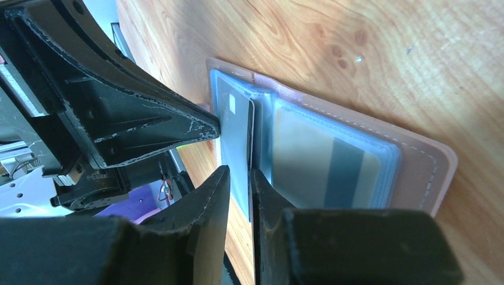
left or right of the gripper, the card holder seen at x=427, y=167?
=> Right
